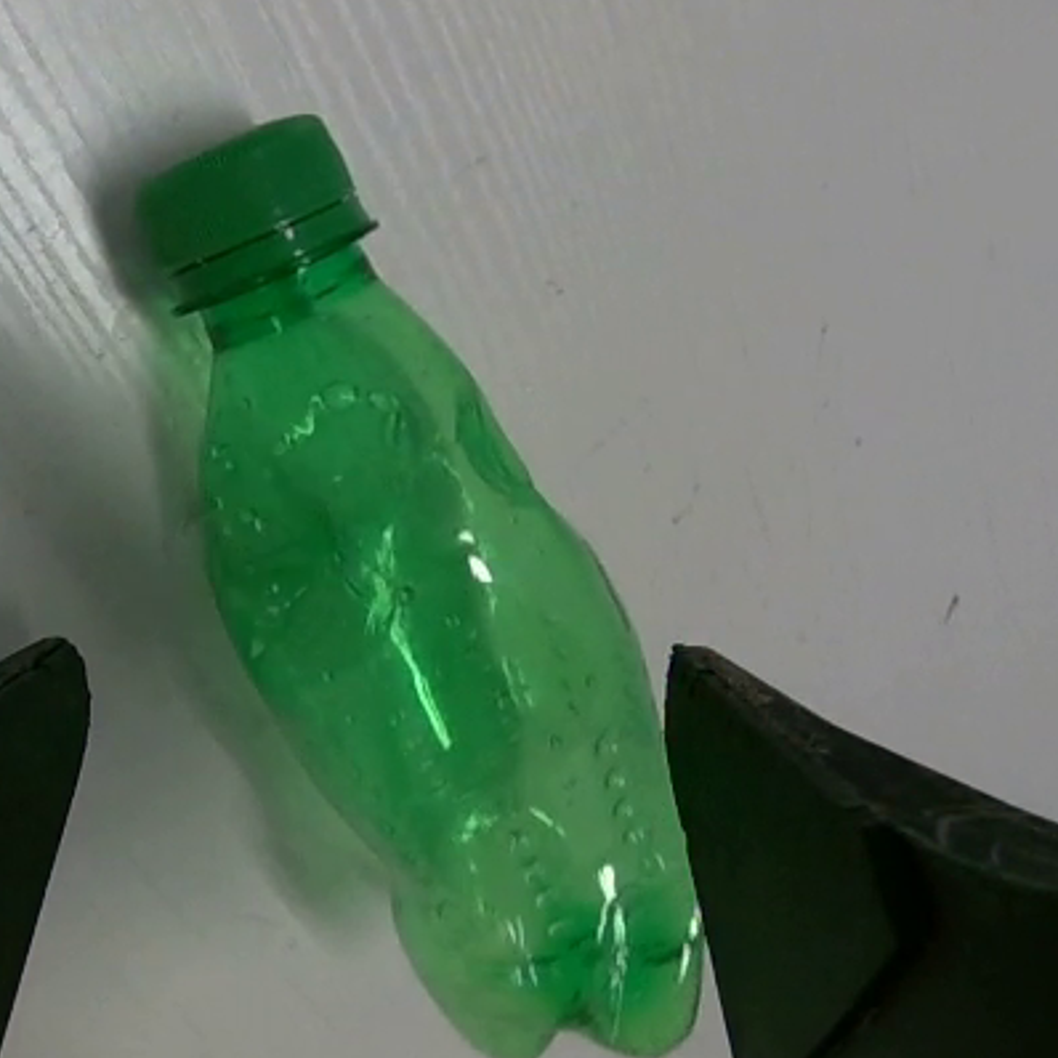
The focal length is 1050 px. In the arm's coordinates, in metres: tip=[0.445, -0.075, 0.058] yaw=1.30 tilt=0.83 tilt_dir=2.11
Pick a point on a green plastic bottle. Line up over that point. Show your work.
Green plastic bottle: pixel (431, 634)
Going straight down, the gripper lands at: (337, 647)
Error right in the picture ≈ 0.011 m
Error up in the picture ≈ 0.002 m
Picture right, in the arm's axes = (cos(yaw), sin(yaw)) = (cos(1.30), sin(1.30)) = (0.267, 0.964)
Picture up, in the arm's axes = (-sin(yaw), cos(yaw)) = (-0.964, 0.267)
Move = error right × picture right + error up × picture up = 0.011 × (0.267, 0.964) + 0.002 × (-0.964, 0.267) = (0.001, 0.011) m
New position = tip + move = (0.445, -0.075) + (0.001, 0.011) = (0.446, -0.064) m
Distance to move = √(0.001² + 0.011²) = 0.011 m
Lined up before moving (within 0.02 m)? 0.011 < 0.02, so yes
